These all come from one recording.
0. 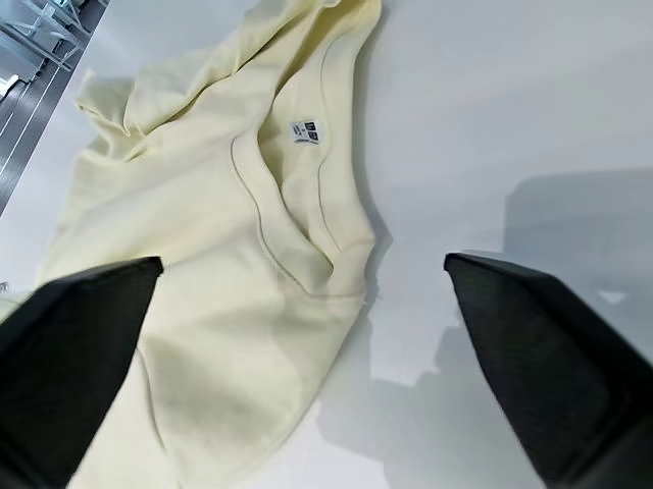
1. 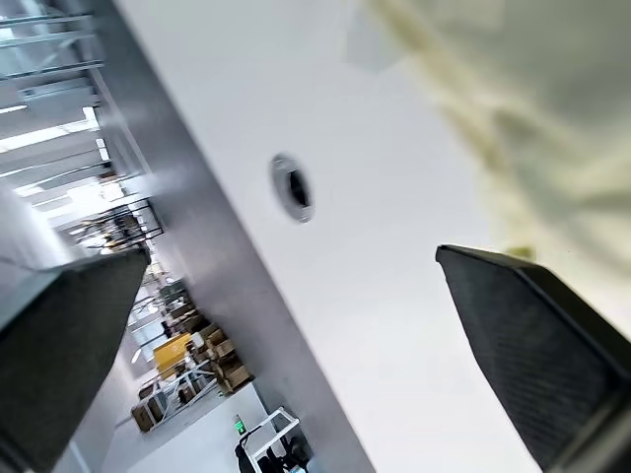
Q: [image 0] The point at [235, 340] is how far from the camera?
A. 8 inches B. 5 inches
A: B. 5 inches
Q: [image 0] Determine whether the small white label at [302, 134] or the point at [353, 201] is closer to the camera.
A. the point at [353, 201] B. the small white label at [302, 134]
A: A. the point at [353, 201]
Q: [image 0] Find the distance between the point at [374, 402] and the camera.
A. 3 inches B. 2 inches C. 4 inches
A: C. 4 inches
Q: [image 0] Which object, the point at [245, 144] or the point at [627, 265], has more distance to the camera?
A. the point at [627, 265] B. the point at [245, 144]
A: B. the point at [245, 144]
